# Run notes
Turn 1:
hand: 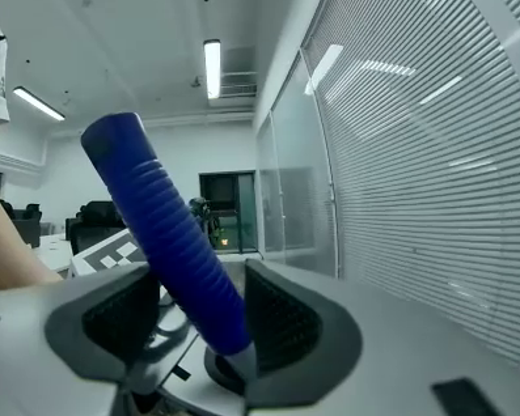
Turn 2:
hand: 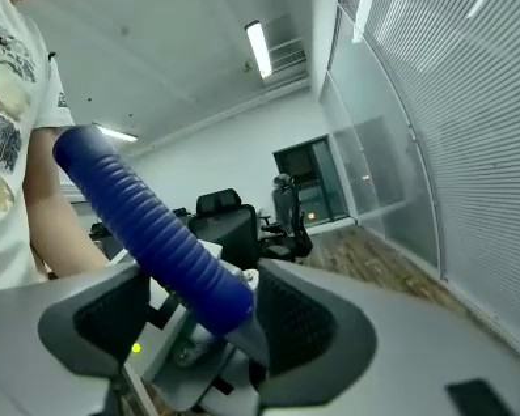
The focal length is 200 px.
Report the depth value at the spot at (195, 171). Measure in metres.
I'd say 4.85m.
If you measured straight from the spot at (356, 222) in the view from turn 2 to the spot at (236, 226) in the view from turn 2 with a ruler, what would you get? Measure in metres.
3.64m or so.
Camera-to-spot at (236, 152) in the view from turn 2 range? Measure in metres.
Estimated at 4.69m.
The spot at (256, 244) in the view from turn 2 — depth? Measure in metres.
The camera is 1.74m from the spot at (256, 244) in the view from turn 2.
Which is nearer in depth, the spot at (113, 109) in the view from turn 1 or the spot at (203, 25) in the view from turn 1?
It's the spot at (203, 25) in the view from turn 1.
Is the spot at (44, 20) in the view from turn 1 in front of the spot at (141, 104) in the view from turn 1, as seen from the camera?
Yes
